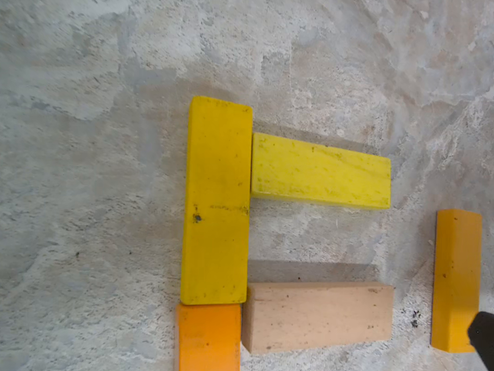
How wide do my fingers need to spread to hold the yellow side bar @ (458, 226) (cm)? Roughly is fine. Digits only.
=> 3
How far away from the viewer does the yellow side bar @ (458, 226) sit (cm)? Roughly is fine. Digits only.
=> 20
